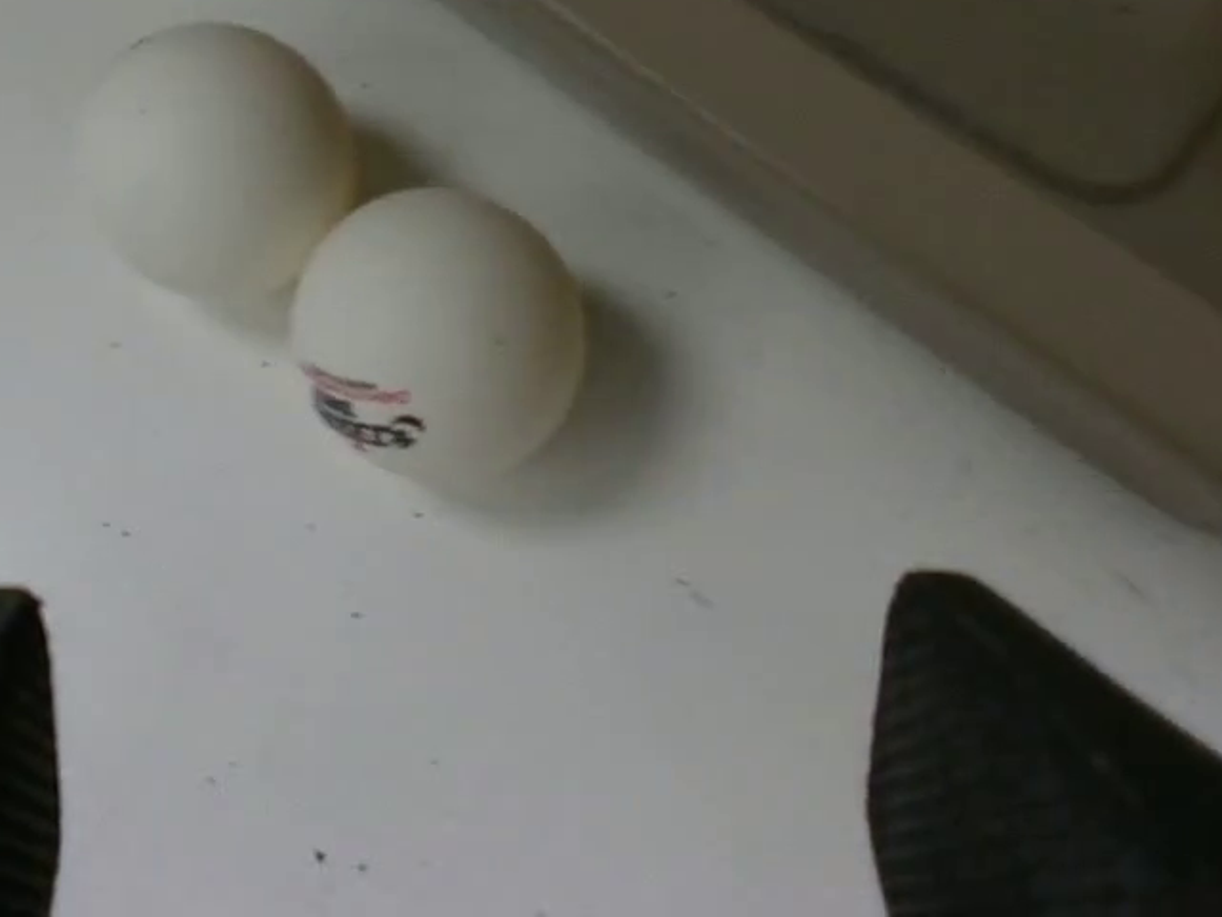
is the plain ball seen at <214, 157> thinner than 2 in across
yes
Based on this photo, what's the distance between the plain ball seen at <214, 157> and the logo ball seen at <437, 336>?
approximately 1.6 in
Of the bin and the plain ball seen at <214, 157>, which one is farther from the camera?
the plain ball
